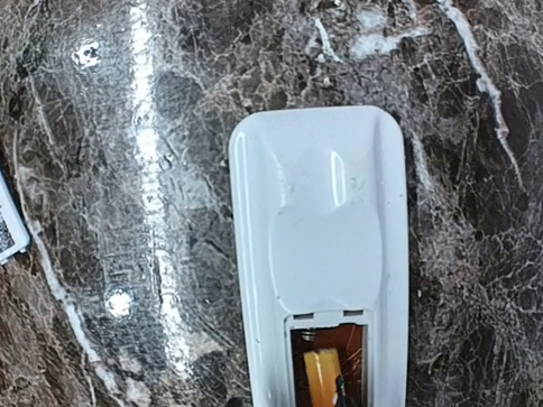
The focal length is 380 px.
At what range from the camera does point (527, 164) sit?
111mm

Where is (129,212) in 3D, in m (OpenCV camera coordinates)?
(-0.048, 0.003, 0.123)

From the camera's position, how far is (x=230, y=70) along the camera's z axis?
0.12m

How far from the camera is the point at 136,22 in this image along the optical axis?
118 millimetres

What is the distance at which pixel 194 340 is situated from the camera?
12.4 centimetres

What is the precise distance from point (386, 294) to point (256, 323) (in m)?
0.04

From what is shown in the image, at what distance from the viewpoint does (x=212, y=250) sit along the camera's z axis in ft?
0.40

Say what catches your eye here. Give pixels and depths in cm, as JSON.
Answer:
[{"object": "remote control", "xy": [322, 241], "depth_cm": 9.8}, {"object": "orange-red battery", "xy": [322, 397], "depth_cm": 9.6}]

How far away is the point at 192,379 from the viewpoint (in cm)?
12.6

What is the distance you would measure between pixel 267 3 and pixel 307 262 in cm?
8.3

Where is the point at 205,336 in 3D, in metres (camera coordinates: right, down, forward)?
(-0.023, 0.045, 0.124)

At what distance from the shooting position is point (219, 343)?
0.406ft

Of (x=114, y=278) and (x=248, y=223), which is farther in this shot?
(x=114, y=278)

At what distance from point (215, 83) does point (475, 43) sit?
0.09 m

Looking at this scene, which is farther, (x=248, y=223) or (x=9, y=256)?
(x=9, y=256)

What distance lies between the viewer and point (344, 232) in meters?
0.10

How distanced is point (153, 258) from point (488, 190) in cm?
11.4
